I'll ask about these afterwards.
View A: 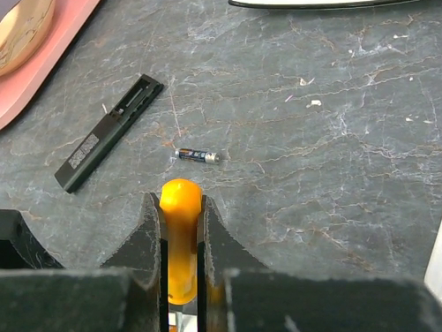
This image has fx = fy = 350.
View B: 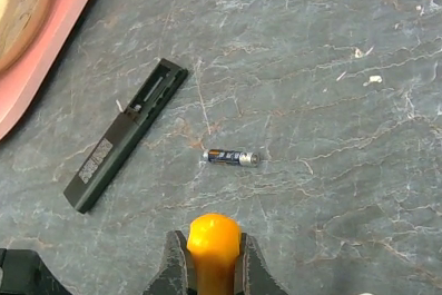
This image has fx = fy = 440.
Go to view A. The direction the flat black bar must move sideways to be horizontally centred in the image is right.
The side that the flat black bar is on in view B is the left.
